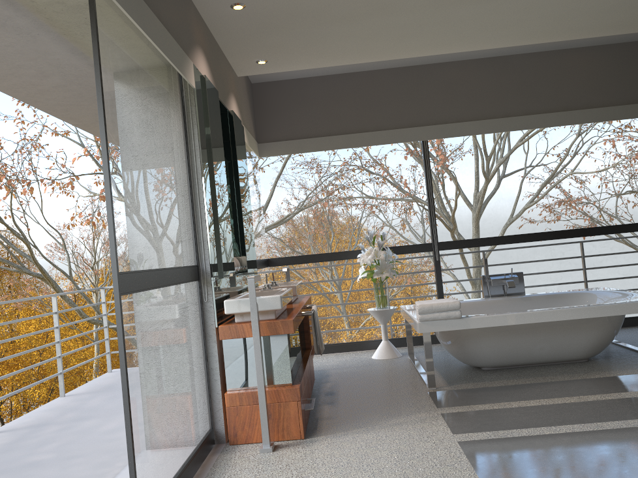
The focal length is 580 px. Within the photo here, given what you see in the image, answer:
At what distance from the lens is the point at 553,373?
440 centimetres

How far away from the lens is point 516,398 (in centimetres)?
383

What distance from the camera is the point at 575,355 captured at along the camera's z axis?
4618 millimetres

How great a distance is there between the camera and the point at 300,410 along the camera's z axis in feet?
11.2

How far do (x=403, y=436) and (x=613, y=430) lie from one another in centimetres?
111

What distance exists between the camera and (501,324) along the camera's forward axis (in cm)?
427

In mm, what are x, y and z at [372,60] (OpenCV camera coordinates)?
(483, -1624, 5254)

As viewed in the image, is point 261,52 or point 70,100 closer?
point 70,100

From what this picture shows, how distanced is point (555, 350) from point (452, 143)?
4140mm

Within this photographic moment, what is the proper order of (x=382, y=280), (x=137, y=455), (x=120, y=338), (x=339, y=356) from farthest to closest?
(x=339, y=356) → (x=382, y=280) → (x=137, y=455) → (x=120, y=338)

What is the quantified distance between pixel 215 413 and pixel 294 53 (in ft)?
9.84

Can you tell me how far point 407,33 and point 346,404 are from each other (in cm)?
294

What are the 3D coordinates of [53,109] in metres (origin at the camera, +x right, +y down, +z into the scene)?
(-1.93, -0.94, 4.20)

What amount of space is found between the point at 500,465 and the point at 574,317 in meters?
1.88

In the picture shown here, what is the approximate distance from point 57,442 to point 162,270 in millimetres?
1859

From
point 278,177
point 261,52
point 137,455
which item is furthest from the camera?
point 278,177

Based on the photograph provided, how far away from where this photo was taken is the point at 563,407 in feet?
11.6

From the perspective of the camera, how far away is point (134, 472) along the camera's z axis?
7.28 ft

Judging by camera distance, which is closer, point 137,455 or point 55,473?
point 55,473

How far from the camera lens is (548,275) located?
7648 millimetres

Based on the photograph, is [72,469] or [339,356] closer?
[72,469]

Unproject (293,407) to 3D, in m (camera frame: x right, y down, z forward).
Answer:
(-0.15, 0.99, 3.41)

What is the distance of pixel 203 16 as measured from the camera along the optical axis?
13.1 ft
